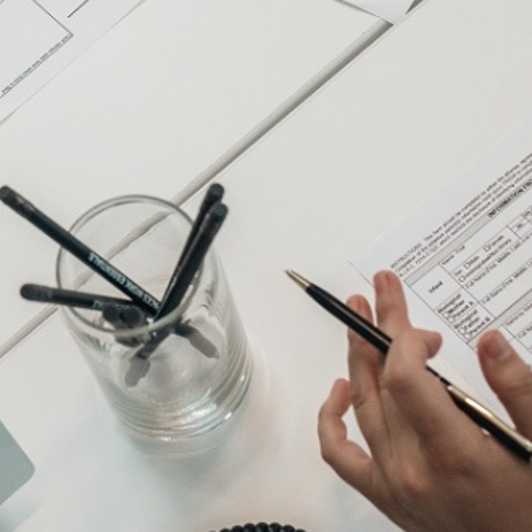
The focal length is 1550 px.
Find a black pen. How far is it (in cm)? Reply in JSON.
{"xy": [453, 390], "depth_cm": 66.6}
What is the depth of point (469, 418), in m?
0.649
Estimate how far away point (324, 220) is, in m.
0.781
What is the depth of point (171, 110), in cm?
81.7
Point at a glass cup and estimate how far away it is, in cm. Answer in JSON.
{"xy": [170, 347], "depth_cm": 71.0}
